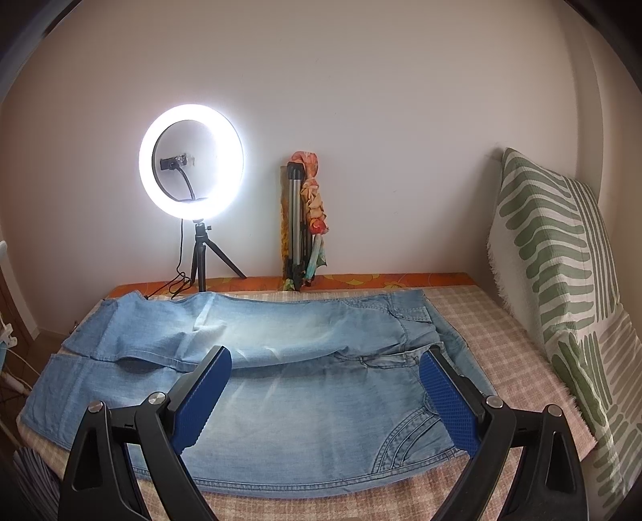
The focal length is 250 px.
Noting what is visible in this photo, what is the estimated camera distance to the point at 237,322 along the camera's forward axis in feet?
1.616

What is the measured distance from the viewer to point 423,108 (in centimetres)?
44.9

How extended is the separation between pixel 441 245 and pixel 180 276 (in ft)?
2.523

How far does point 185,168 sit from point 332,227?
1.261 feet

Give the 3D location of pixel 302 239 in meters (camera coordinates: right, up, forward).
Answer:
(-0.044, 0.078, 0.544)

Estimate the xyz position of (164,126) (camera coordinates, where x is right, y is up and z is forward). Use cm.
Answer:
(-30.0, 28.1, 33.6)

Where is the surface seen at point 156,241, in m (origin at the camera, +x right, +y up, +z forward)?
(-0.482, 0.098, 0.597)

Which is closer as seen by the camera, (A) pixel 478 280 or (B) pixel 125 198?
(B) pixel 125 198

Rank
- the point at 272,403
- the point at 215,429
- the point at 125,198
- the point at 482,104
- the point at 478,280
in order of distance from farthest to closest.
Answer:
the point at 478,280 → the point at 125,198 → the point at 482,104 → the point at 272,403 → the point at 215,429

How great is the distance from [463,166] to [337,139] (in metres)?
0.338

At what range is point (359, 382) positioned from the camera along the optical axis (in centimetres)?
35.7

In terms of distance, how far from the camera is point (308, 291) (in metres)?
0.604

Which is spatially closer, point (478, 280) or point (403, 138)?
point (403, 138)

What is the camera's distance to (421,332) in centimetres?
43.0

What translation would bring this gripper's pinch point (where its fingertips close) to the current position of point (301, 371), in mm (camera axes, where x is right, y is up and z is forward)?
(-36, -122, 253)

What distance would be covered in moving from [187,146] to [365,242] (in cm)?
50.3

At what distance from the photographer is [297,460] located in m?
0.250

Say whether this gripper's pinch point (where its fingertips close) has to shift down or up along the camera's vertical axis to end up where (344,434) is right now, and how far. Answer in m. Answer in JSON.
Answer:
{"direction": "down", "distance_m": 0.181}

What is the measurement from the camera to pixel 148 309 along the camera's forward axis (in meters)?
0.499

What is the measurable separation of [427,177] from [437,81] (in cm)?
25.7

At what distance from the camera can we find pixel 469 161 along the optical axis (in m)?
0.523

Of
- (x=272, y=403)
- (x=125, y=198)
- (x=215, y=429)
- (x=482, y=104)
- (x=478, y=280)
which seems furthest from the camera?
(x=478, y=280)

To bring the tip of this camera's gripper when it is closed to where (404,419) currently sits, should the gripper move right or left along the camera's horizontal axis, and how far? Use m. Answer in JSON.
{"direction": "right", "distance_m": 0.115}

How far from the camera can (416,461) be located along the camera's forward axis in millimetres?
233

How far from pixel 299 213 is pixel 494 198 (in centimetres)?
56.9

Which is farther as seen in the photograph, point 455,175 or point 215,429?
point 455,175

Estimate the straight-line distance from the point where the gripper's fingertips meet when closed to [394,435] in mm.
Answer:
254
